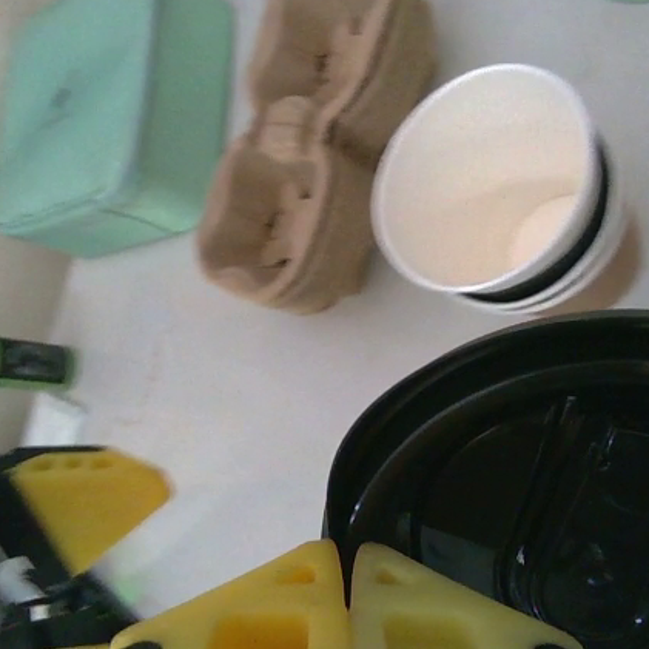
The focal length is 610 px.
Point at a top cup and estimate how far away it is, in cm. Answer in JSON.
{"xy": [463, 208], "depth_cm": 26.9}
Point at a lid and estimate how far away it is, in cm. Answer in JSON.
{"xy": [617, 474], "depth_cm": 9.4}
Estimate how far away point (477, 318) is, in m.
0.36
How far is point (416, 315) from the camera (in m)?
0.39
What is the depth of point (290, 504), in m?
0.43
